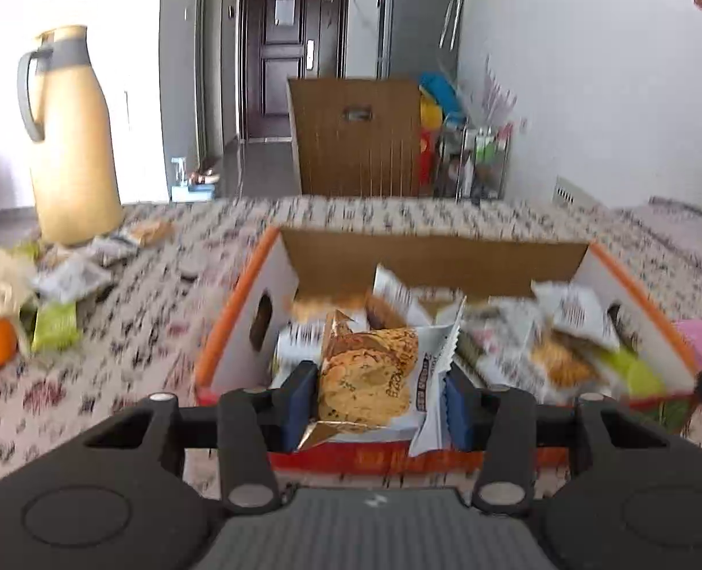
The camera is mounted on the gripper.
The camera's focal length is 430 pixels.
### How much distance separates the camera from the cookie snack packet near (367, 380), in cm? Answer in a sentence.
Measured from the camera, the cookie snack packet near (367, 380) is 14.2 cm away.

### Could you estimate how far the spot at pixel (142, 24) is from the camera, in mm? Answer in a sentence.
Relative to the camera, the spot at pixel (142, 24) sits at a depth of 2079 mm.

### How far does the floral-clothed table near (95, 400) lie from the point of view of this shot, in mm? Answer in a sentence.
The distance from the camera to the floral-clothed table near (95, 400) is 292 mm.

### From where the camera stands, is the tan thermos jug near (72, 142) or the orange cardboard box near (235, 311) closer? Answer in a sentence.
Of the tan thermos jug near (72, 142) and the orange cardboard box near (235, 311), nearest the camera position is the orange cardboard box.

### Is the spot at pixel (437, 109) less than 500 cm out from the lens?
Yes

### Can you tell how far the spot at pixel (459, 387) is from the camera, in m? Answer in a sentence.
The depth of the spot at pixel (459, 387) is 0.109 m.

